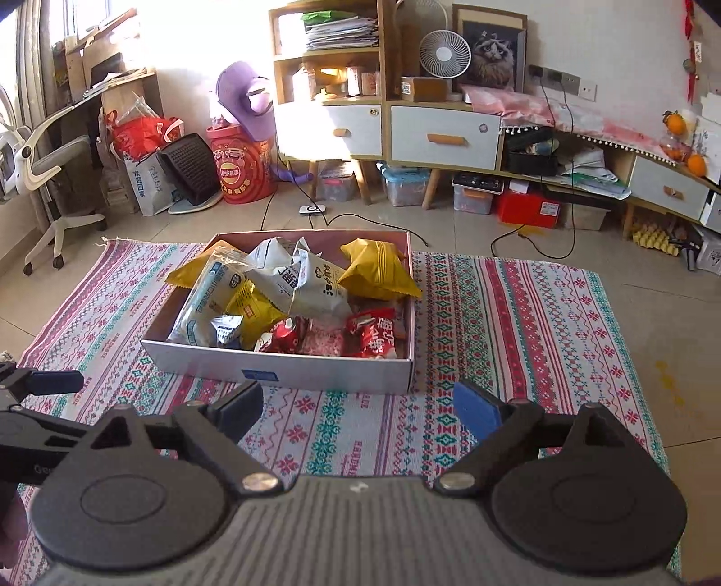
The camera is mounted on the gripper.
<question>Which one is closer to the lens, point (220, 38) or point (137, 306), in this image?</question>
<answer>point (137, 306)</answer>
<question>Could you estimate how far point (124, 423) is from the camera, in cm? Just the number.</question>
<answer>7.0</answer>
<question>Tell me how far into the scene point (276, 215) sits, measured from the camera. Use cm. Just the number.</question>
<answer>121.1</answer>
<question>Find the depth of point (389, 414). Use cm. Just the number.</question>
<answer>25.9</answer>
<question>From where this photo was taken, how far away is point (544, 282), in cm? Just the number.</question>
<answer>37.8</answer>
<question>is point (610, 205) closer than 50 cm to the camera
Answer yes or no.</question>
<answer>no</answer>
